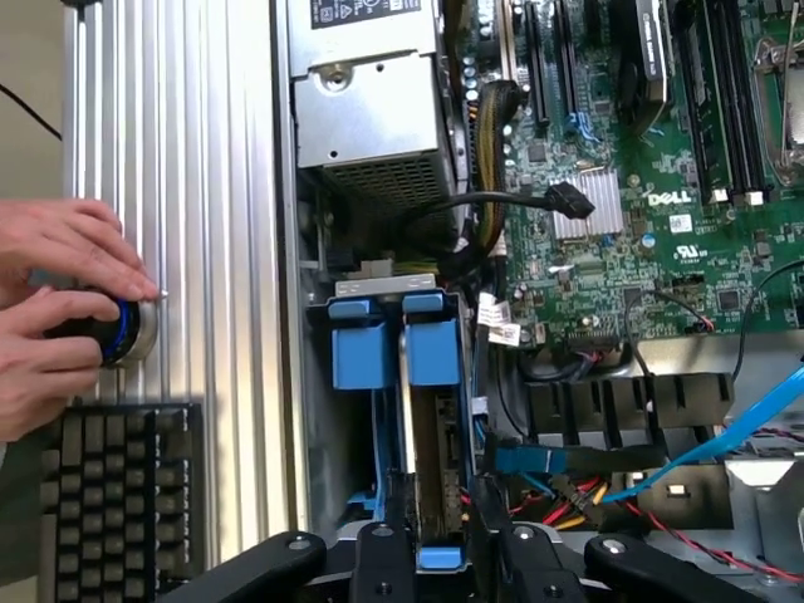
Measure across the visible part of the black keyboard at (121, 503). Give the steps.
Physical size ≈ 12.1 cm
Opposite edges: (43, 503), (202, 503)
Size in pixels = 202 − 43 = 159 px
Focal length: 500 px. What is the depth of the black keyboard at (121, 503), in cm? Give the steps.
Depth = focal length × physical size ÷ size in pixels = 500 × 12.1 ÷ 159 = 38.1 cm
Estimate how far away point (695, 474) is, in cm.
23.8
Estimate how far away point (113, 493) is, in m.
0.361
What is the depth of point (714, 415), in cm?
24.4
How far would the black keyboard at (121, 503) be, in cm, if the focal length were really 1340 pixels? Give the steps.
Depth = focal length × physical size ÷ size in pixels = 1340 × 12.1 ÷ 159 = 102.0 cm
